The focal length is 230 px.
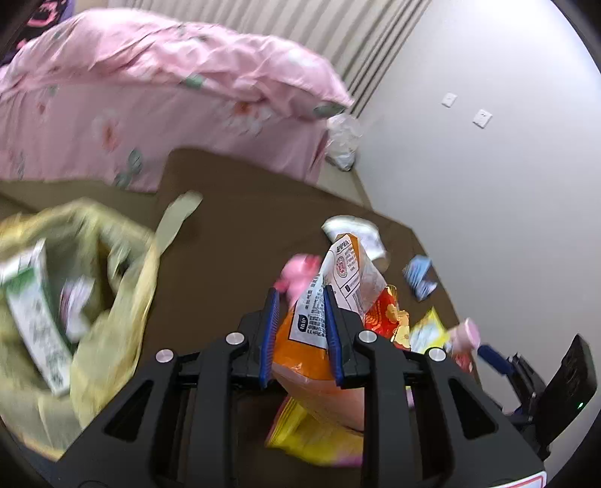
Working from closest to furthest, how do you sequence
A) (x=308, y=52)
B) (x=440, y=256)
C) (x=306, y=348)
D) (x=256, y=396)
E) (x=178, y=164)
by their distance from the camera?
(x=306, y=348), (x=256, y=396), (x=178, y=164), (x=308, y=52), (x=440, y=256)

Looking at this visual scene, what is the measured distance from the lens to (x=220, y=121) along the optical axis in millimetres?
379

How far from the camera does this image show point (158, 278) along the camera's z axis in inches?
6.38

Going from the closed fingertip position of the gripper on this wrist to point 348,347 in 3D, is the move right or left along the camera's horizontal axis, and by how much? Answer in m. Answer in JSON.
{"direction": "right", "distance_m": 0.019}

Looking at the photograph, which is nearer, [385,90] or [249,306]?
[249,306]

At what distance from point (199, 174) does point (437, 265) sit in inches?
39.54

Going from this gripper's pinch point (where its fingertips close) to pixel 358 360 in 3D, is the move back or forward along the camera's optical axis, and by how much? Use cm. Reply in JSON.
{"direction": "back", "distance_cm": 6.0}

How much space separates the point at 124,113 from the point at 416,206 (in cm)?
127.2

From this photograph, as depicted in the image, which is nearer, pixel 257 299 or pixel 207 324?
pixel 207 324

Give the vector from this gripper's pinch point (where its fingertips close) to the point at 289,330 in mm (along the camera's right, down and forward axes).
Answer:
(-4, 9, -26)

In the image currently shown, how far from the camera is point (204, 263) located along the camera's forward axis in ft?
0.652

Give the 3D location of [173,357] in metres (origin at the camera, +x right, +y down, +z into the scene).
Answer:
(-0.044, 0.041, 0.065)

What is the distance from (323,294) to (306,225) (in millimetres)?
217

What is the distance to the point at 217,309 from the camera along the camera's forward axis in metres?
0.178

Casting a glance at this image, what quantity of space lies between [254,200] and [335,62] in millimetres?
2082

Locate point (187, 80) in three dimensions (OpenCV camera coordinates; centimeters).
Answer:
(-20.0, -28.9, 31.0)

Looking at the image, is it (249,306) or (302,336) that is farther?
(249,306)

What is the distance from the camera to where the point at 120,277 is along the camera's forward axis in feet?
0.542

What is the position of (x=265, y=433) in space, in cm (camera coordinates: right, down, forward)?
(-2.4, 14.4, 12.6)

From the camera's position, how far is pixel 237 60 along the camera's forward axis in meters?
0.316

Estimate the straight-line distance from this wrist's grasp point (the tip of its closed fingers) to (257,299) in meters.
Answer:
0.086

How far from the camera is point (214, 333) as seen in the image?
16.3 centimetres

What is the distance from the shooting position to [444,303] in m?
0.404

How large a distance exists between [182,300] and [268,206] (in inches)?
7.04

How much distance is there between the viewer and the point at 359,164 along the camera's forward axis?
1776 millimetres

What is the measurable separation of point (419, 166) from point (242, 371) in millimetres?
1354

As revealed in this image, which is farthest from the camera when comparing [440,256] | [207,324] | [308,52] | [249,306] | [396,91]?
[396,91]
